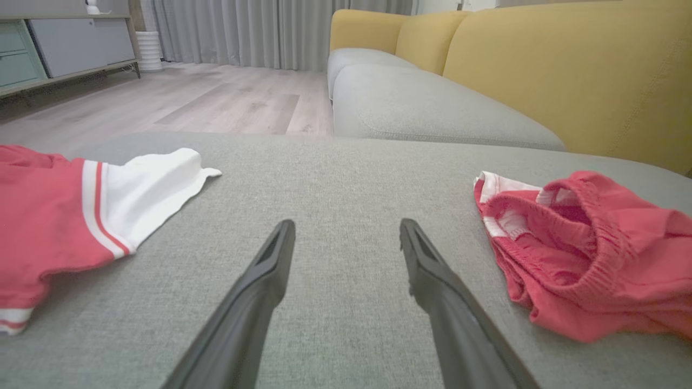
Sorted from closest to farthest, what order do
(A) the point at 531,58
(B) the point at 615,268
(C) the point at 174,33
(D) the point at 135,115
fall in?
(B) the point at 615,268, (A) the point at 531,58, (D) the point at 135,115, (C) the point at 174,33

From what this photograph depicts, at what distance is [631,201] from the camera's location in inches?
7.52

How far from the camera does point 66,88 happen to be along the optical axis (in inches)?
73.42

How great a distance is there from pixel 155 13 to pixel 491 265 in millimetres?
4233

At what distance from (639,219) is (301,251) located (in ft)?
0.785

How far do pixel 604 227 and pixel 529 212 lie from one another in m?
0.045

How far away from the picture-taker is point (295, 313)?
0.160 meters

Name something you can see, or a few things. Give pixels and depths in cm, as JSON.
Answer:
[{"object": "folded garment", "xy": [589, 253], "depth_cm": 16.1}]

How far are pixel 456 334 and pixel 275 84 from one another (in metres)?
2.805

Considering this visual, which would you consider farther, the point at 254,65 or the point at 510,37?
the point at 254,65

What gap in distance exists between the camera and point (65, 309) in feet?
0.489

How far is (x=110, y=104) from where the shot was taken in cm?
163.2

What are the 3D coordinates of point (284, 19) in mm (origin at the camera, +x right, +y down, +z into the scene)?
(-732, -2206, 3055)

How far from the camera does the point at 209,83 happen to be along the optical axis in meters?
2.328

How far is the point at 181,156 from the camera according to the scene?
259mm

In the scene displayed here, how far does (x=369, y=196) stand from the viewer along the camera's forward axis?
0.259 metres

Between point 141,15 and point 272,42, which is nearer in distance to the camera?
point 141,15

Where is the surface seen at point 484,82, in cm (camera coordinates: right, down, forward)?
(58.0, -52.4, 109.7)
